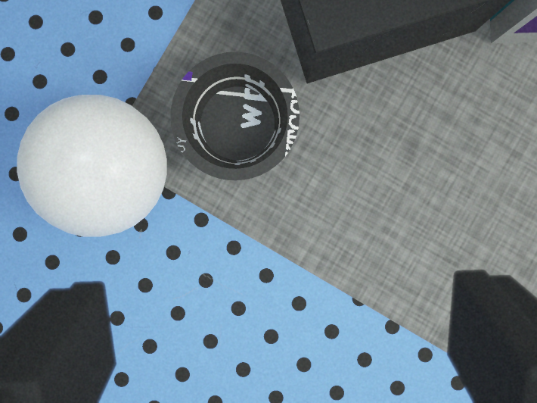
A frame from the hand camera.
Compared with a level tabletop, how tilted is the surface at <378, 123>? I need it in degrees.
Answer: 0
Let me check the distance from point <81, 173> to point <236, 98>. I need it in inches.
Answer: 3.3
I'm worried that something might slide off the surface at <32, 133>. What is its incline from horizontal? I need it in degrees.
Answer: 42
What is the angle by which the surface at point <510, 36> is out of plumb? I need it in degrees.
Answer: 0
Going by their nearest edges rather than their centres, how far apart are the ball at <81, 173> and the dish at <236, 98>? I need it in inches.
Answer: 0.2
